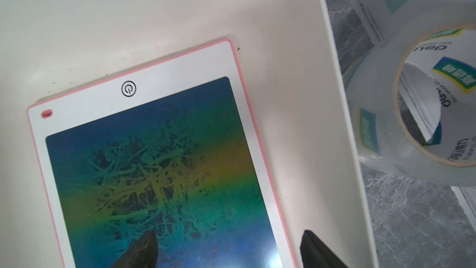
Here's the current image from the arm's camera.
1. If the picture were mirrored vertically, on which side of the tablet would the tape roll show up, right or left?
Right.
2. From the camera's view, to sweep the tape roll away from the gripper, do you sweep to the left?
No.
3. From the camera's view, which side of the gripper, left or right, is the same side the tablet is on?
Left.
